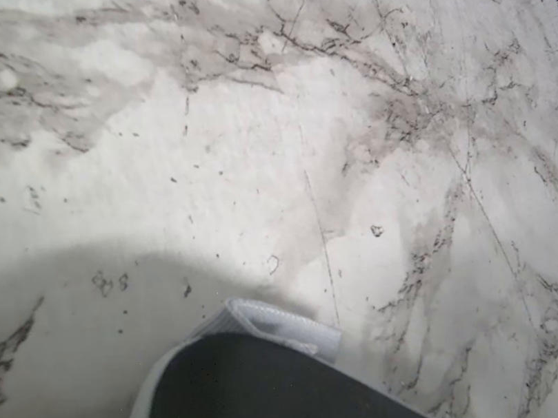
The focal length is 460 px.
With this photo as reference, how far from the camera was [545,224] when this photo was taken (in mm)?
338

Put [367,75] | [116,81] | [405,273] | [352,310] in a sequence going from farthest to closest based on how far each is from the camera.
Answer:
[367,75] → [405,273] → [352,310] → [116,81]

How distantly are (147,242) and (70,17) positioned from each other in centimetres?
6.1

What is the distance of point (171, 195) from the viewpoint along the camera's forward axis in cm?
12.8

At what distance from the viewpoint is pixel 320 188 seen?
0.177 metres

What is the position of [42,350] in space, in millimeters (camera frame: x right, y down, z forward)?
(-52, 29, 93)

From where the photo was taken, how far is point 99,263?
0.108 meters

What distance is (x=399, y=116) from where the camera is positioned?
237 mm

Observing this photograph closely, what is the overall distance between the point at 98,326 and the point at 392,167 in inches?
6.03

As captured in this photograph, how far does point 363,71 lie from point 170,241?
137 millimetres

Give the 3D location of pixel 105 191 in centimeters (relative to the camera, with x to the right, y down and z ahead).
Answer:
(-4.5, -0.4, 11.4)

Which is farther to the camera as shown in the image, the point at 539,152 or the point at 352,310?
the point at 539,152

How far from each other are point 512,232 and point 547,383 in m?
0.078

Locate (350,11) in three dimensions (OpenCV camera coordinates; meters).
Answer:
(0.032, -0.087, 0.230)

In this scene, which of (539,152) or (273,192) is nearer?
(273,192)

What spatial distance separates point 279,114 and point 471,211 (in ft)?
0.457

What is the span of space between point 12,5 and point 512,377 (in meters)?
0.259

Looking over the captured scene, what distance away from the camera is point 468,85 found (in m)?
0.310

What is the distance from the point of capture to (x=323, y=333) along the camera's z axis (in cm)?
14.9

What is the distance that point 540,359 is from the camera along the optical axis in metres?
0.276

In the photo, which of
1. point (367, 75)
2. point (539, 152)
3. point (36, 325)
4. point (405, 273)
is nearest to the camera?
point (36, 325)

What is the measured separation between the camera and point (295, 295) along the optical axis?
15.4 cm

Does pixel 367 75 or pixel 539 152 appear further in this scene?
pixel 539 152
